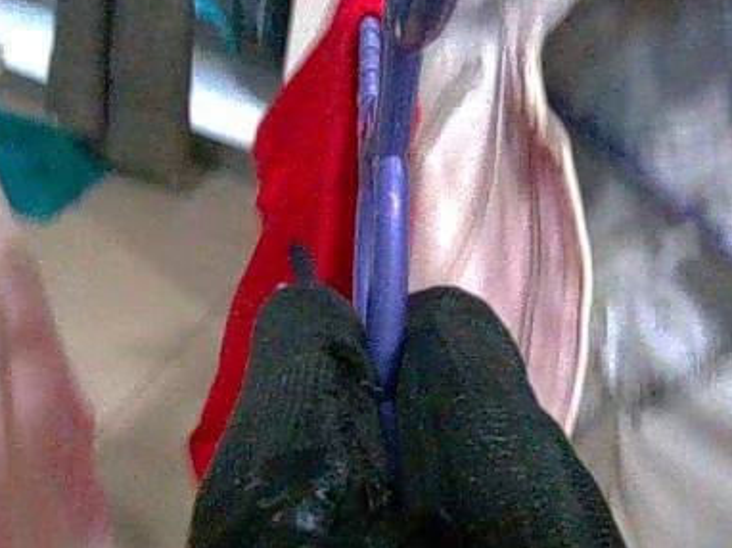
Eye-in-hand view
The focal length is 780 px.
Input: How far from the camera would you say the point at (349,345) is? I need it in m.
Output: 0.079
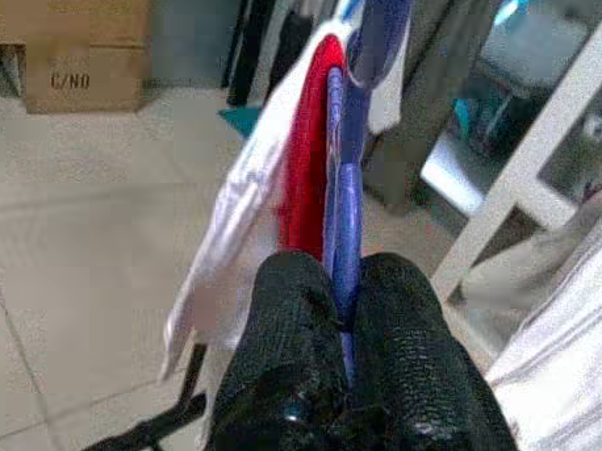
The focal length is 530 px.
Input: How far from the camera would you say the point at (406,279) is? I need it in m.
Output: 0.080
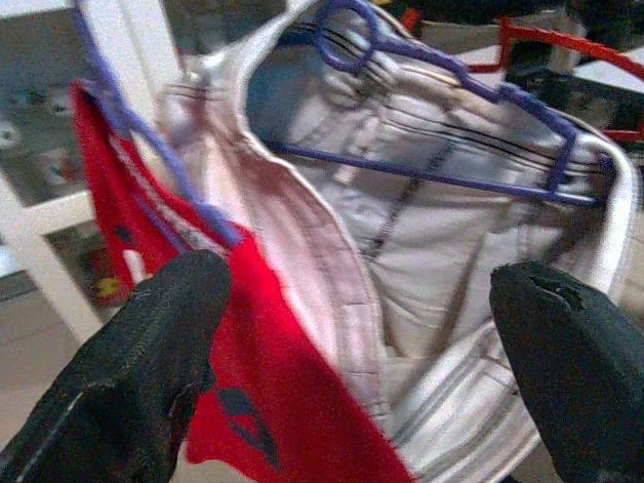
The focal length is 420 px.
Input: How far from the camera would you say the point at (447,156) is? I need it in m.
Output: 0.277
